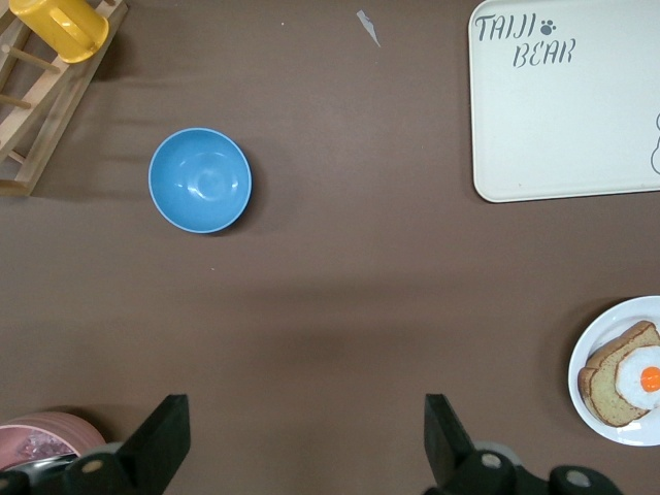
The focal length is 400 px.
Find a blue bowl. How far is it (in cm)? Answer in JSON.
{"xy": [200, 177], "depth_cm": 55.7}
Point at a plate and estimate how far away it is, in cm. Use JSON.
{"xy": [642, 432], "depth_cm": 56.8}
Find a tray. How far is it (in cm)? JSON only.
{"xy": [564, 71], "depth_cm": 53.5}
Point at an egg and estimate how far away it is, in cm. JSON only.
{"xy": [637, 370], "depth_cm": 54.9}
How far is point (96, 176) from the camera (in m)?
0.57
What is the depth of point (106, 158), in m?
0.56
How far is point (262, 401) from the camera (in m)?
0.61
